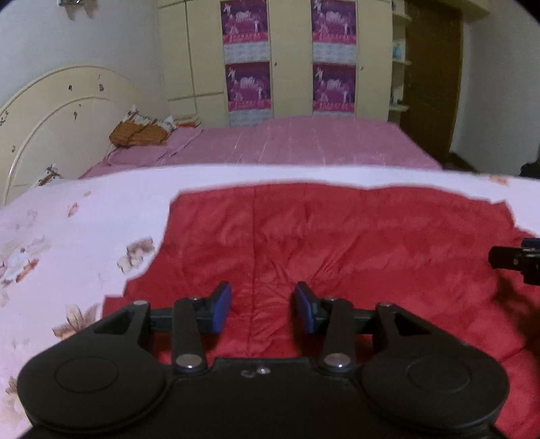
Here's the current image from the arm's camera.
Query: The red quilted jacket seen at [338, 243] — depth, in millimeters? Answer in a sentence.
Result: From the viewpoint of this photo, the red quilted jacket seen at [338, 243] is 182mm away.
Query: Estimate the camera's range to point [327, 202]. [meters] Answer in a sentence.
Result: The distance from the camera to point [327, 202] is 0.220m.
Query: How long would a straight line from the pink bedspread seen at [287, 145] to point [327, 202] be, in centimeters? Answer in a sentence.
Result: From the pink bedspread seen at [287, 145] to point [327, 202] it is 105.1cm.
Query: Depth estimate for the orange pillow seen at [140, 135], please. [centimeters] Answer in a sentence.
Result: From the lens, the orange pillow seen at [140, 135] is about 134.8cm away.
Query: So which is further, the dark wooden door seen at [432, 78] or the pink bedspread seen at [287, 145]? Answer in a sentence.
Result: Of the dark wooden door seen at [432, 78] and the pink bedspread seen at [287, 145], the one farther from the camera is the dark wooden door.
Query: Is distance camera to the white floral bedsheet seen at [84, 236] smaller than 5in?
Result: nope
